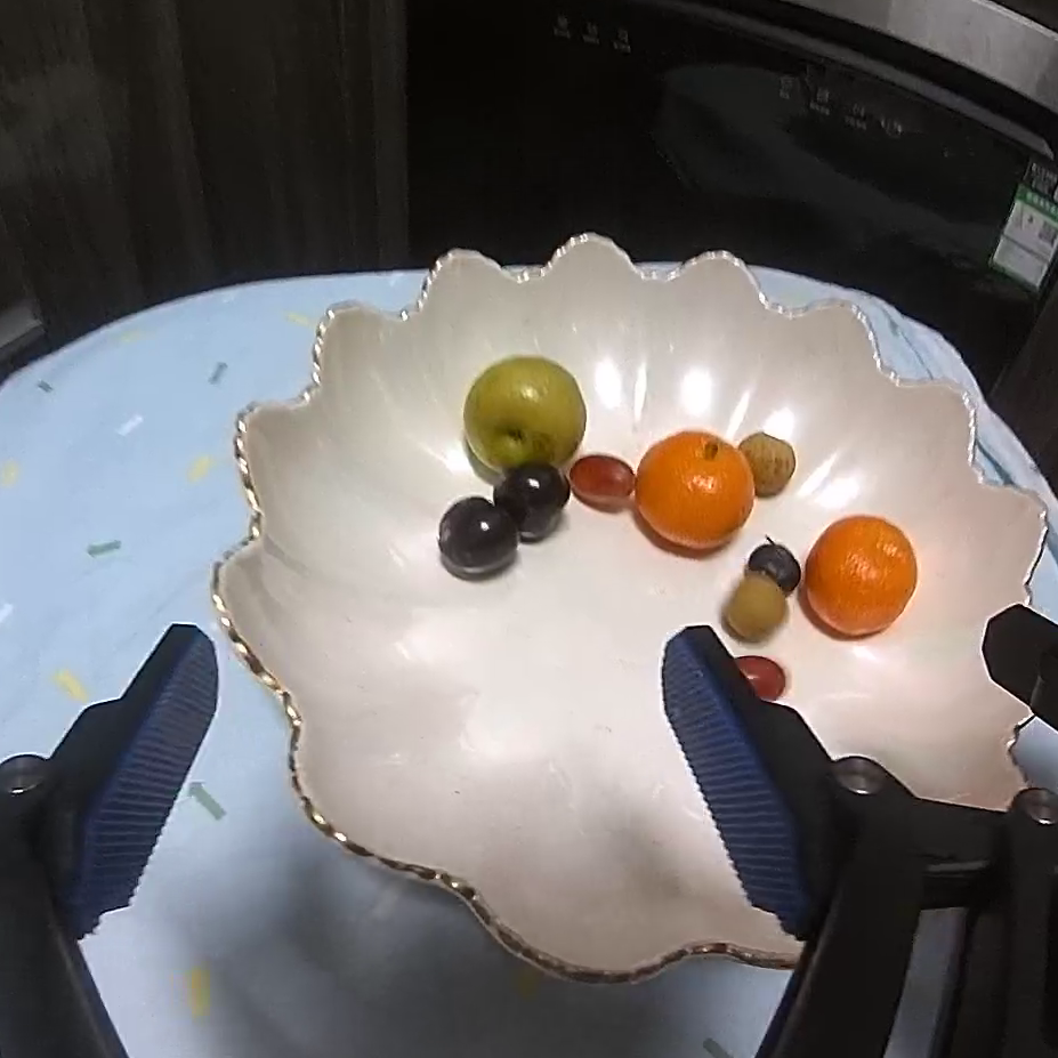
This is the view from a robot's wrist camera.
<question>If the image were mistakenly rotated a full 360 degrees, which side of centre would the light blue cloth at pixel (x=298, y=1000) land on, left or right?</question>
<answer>left</answer>
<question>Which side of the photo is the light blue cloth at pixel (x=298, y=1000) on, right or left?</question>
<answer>left</answer>
